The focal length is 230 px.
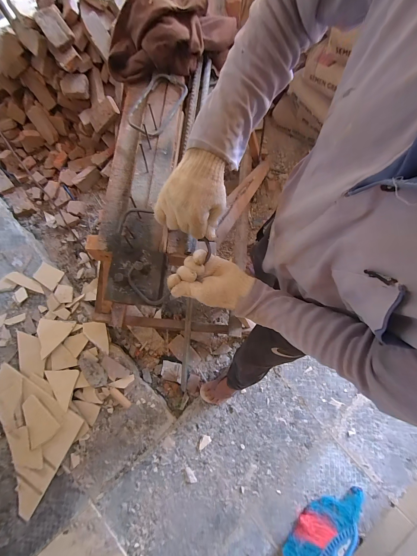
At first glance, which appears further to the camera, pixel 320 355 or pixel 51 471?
pixel 51 471

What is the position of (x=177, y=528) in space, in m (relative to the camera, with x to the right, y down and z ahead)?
(-0.140, 1.144, 1.043)

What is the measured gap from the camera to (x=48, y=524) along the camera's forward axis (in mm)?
1017

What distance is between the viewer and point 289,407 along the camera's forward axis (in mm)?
1076

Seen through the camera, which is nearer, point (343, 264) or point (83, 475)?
point (343, 264)

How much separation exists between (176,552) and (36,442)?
30.72 inches

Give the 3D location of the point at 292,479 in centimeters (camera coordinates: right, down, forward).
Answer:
(37.7, 90.1, 102.1)

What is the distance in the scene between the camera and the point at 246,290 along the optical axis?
37.1cm

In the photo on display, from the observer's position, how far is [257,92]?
0.308 m

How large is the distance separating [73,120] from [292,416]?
81.98 inches

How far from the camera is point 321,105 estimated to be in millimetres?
1108

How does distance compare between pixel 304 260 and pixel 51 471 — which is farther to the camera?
pixel 51 471

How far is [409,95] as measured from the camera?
0.496 ft

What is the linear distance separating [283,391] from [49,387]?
3.598ft

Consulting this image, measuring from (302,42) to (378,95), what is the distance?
206mm

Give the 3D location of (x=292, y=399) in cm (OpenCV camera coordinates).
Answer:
(39.9, 57.4, 108.2)

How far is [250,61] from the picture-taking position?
290 mm

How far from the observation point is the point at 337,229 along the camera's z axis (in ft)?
0.770

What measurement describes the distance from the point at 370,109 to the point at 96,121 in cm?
143.5

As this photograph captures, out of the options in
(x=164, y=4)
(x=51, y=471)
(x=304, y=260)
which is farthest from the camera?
(x=51, y=471)

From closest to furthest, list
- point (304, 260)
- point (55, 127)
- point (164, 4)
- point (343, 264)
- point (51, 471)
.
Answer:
point (343, 264) → point (304, 260) → point (164, 4) → point (51, 471) → point (55, 127)

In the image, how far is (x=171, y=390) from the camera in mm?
1161

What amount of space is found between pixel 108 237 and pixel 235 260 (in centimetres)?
72.0
